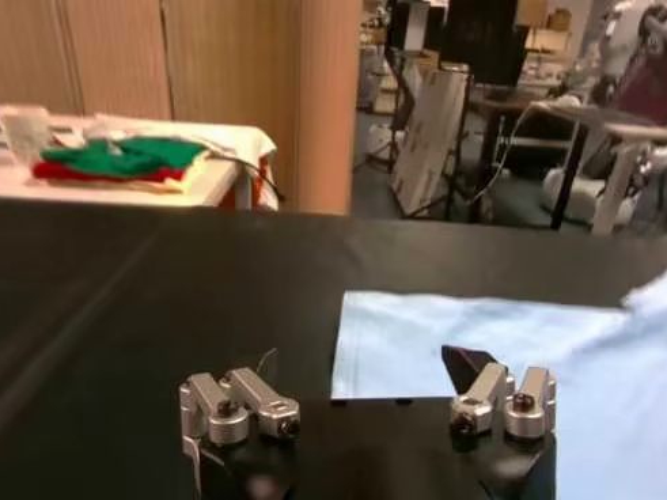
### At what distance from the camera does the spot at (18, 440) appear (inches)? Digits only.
11.7

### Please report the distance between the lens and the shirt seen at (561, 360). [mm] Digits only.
386

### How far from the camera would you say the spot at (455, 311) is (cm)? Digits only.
44.6

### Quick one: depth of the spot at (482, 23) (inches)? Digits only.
79.1

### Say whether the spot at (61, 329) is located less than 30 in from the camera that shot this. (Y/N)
Y

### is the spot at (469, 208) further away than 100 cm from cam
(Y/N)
Y

